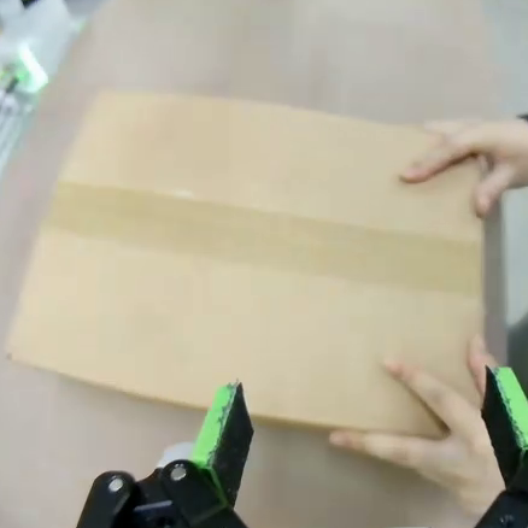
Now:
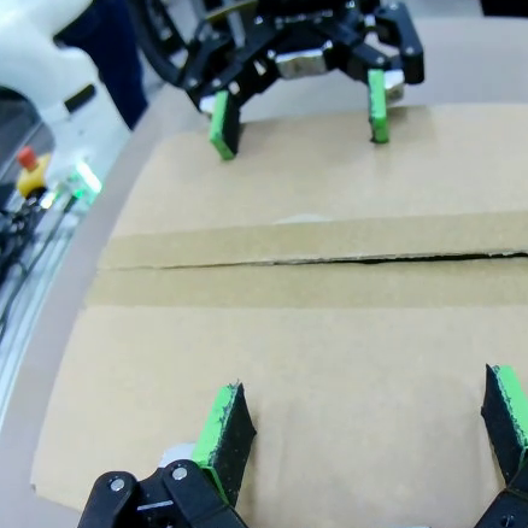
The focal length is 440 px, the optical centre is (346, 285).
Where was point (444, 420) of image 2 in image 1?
[239, 334]
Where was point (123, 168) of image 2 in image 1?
[65, 73]
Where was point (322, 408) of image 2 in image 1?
[179, 317]
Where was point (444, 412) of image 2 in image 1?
[239, 331]
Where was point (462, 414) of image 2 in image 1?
[248, 333]
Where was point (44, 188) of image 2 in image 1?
out of view
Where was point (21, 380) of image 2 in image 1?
out of view
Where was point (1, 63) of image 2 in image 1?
out of view
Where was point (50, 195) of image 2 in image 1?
out of view
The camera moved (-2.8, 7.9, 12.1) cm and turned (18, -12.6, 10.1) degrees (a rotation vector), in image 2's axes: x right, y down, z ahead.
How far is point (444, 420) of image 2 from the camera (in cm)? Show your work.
Same point in image 1: (239, 334)
Lens distortion: too large to triangulate
Depth ~ 14.0 cm
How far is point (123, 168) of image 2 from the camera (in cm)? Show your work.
Same point in image 1: (65, 73)
Lens distortion: too large to triangulate
Depth ~ 45.7 cm
